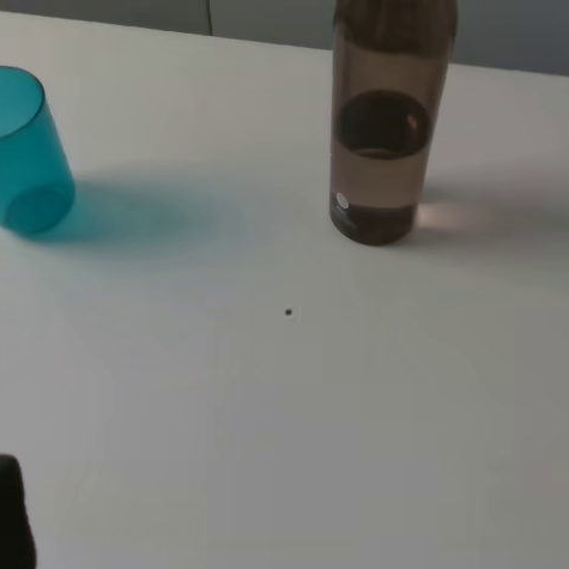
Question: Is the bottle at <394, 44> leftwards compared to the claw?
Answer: no

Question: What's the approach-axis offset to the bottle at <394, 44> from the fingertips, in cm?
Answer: ~27.9 cm

